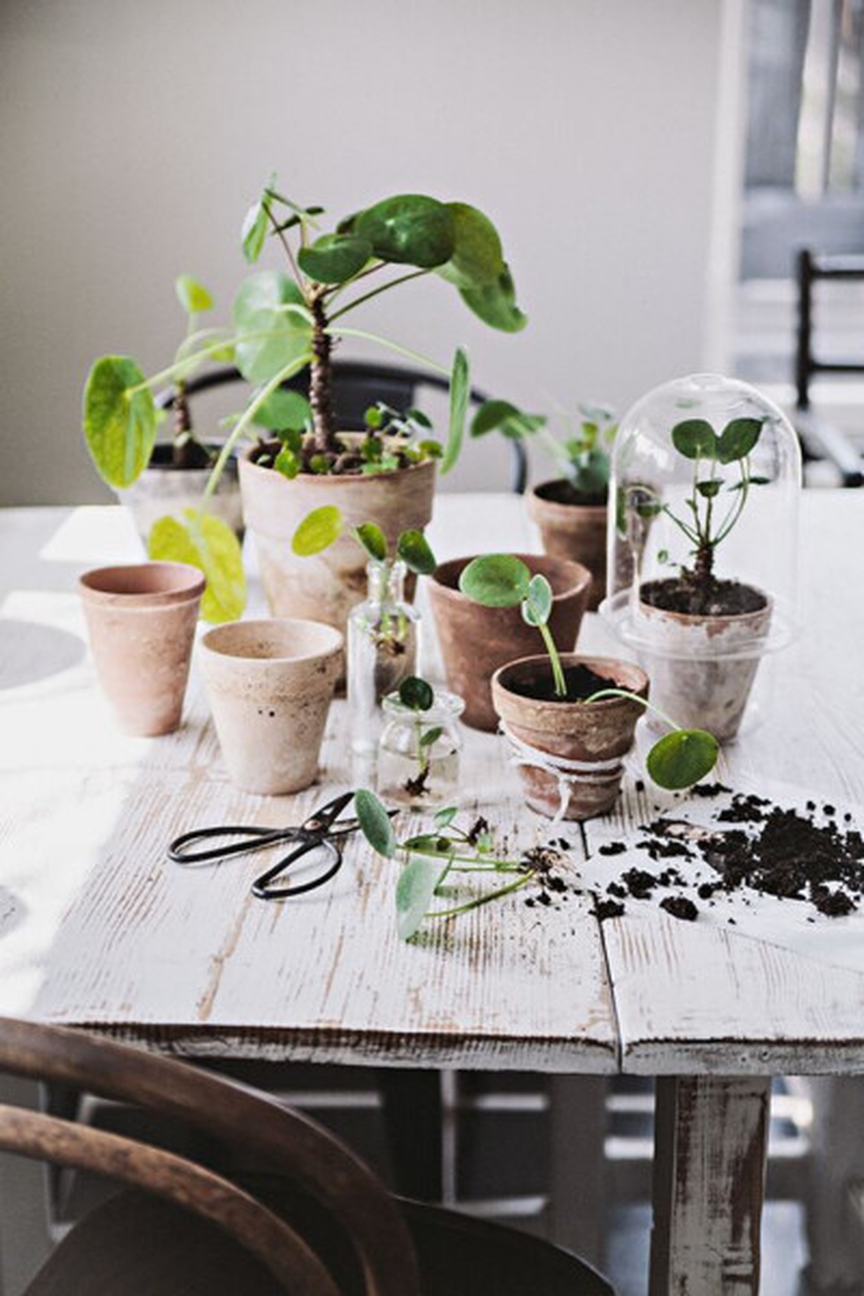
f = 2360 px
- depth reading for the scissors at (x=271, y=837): 1.55 metres
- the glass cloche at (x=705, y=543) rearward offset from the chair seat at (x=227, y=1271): 0.26 metres
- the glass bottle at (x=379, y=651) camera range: 1.69 metres
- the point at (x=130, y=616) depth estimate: 1.69 metres
